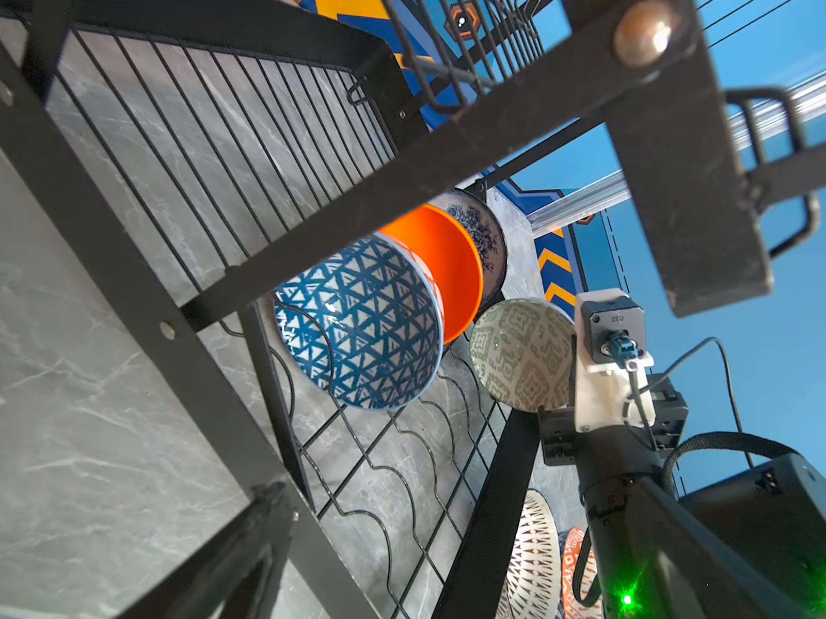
As shown by the wrist cam, the gripper reaches the dish rack at (x=232, y=127) in aim by moving up.
Of the plain orange bowl at (x=456, y=250) and the blue triangle-patterned bowl at (x=367, y=295), the one closer to the gripper's fingertips is the blue triangle-patterned bowl.
The remaining forward travel before the fingers are even with the dish rack at (x=232, y=127) is 22.0 centimetres.
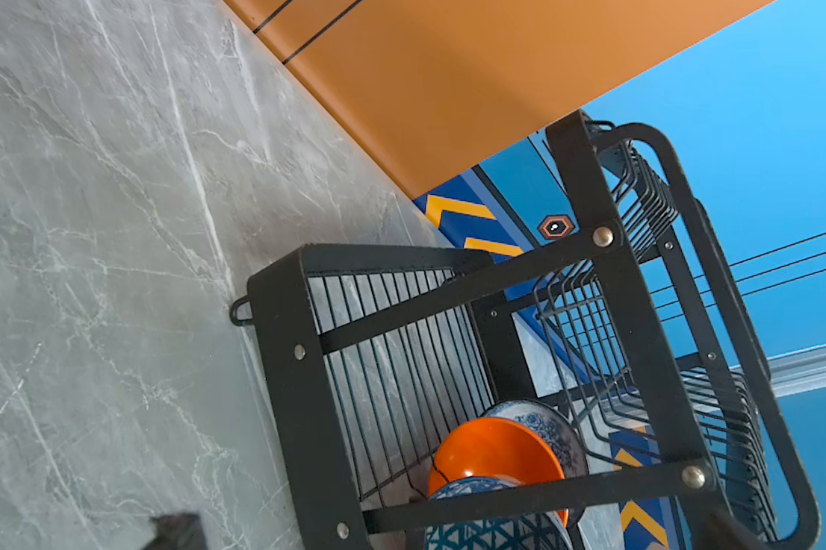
The remaining forward travel before the fingers are even with the dish rack at (x=376, y=370) is 28.2 centimetres.
